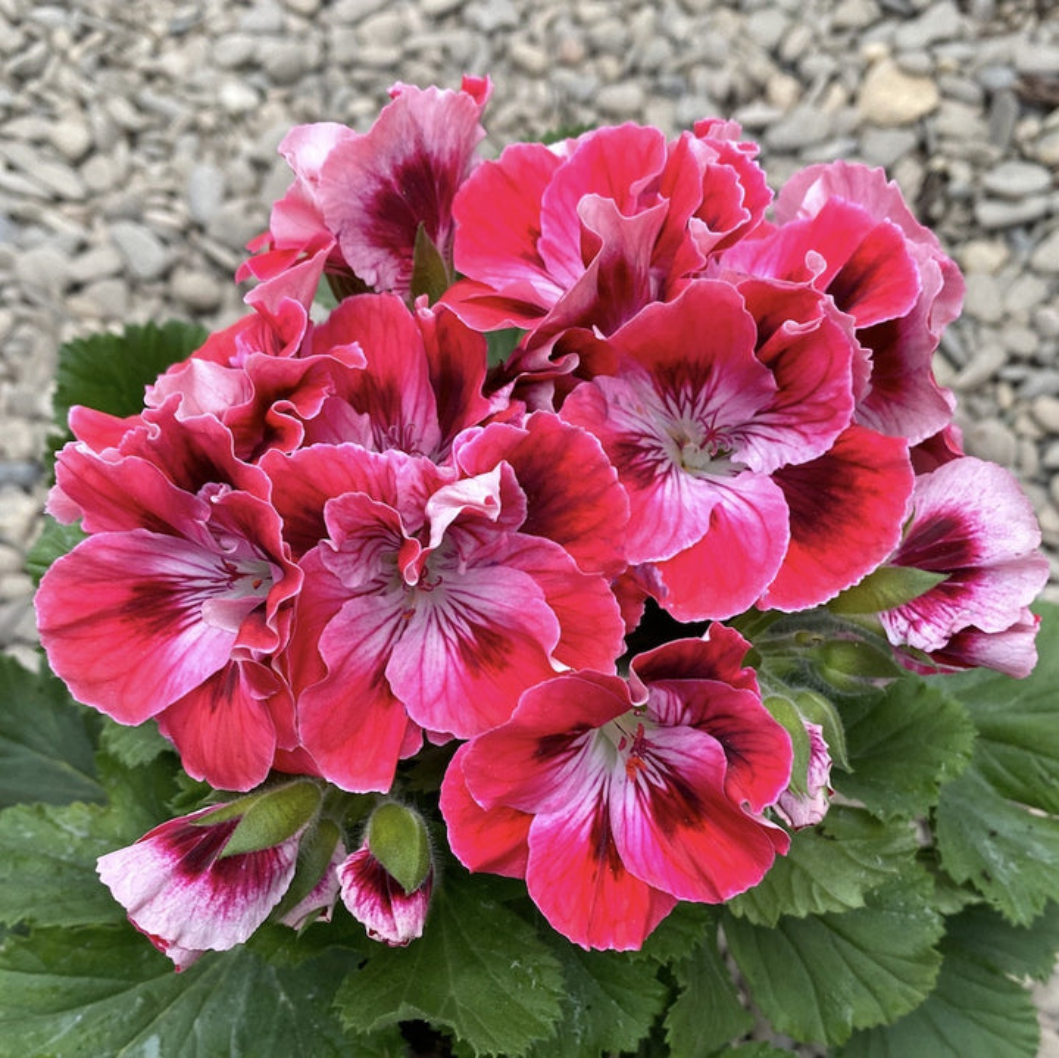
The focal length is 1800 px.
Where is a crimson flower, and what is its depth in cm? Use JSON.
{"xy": [627, 792], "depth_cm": 27.2}
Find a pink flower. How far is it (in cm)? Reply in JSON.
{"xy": [174, 595], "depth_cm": 26.5}
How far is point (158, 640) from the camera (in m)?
0.262
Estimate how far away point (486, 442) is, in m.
0.247
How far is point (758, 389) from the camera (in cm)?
26.6
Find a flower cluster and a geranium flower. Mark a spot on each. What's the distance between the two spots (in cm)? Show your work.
Flower cluster: pixel (530, 512), depth ~ 25.5 cm
Geranium flower: pixel (424, 604), depth ~ 26.5 cm
Difference in the image plane ~ 2.1 cm
Depth difference = 26.5 - 25.5 = 1.0 cm
Straight-line distance = sqrt(difference in the image plane**2 + depth difference**2) = sqrt(2.1**2 + 1.0**2) = 2.3 cm
